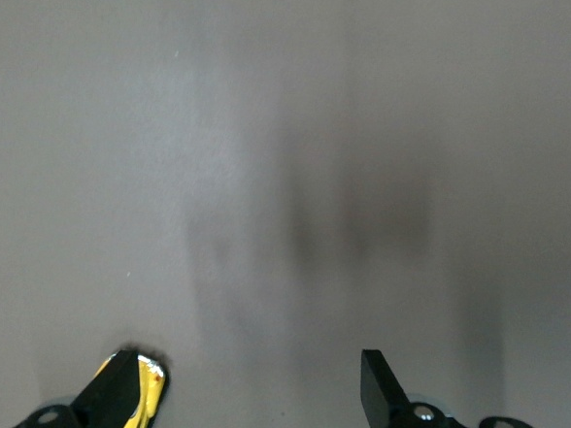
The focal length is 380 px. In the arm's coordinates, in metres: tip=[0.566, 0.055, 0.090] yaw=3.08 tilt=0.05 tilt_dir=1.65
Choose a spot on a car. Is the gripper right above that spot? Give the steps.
Car: at (148, 398)
Going straight down, the gripper lands at: (259, 285)
Offset right in the image ≈ -0.078 m
Offset up in the image ≈ -0.074 m
Image right, in the arm's axes = (cos(yaw), sin(yaw)) = (cos(3.08), sin(3.08)) = (-0.998, 0.062)
Image up, in the arm's axes = (-sin(yaw), cos(yaw)) = (-0.062, -0.998)
Move = offset right × image right + offset up × image up = -0.078 × (-0.998, 0.062) + (-0.074) × (-0.062, -0.998) = (0.082, 0.069) m
Target = tip + move = (0.566, 0.055) + (0.082, 0.069) = (0.648, 0.124) m
Distance to move = √(0.082² + 0.069²) = 0.107 m
Lined up (within 0.02 m)? 0.107 ≥ 0.02, so no
